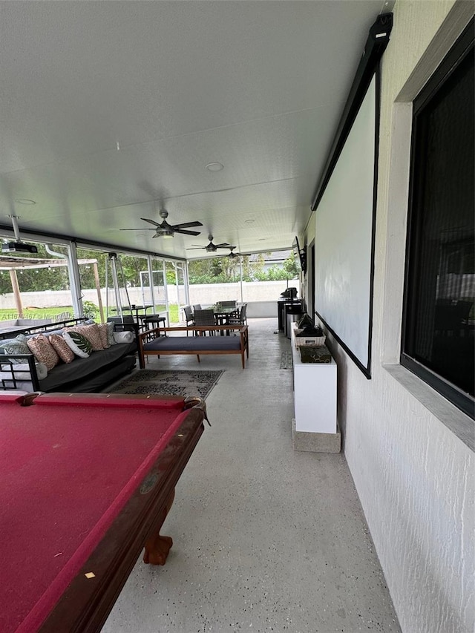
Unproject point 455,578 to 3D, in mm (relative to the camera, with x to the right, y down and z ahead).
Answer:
(615, 739, 708)

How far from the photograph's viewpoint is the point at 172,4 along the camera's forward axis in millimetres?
1013

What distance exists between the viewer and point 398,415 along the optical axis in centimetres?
106

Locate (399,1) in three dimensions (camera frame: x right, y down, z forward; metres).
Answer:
(0.66, -1.28, 1.02)

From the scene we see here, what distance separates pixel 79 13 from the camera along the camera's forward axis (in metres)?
1.02

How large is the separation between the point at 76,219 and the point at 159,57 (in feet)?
11.6

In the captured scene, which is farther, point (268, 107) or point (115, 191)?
point (115, 191)

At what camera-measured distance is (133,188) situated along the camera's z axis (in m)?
2.90

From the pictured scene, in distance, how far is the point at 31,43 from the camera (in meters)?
1.13

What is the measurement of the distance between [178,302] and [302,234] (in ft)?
19.0

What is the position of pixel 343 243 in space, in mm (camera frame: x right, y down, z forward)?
(847, -588, 2008)

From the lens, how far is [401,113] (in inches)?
41.9

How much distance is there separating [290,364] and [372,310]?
3.14 m

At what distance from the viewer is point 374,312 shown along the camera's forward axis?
4.36 ft

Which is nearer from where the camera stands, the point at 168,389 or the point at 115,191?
the point at 115,191

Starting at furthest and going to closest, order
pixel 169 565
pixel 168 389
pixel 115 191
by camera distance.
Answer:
pixel 168 389 → pixel 115 191 → pixel 169 565

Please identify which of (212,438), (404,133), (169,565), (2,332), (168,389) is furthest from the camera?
(2,332)

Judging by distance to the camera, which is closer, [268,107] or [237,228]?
[268,107]

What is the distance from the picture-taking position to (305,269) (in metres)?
6.03

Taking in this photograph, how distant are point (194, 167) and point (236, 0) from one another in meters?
1.55

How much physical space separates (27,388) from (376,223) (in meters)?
3.62

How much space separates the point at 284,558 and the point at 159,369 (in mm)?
3653

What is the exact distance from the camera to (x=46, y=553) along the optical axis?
2.31 ft
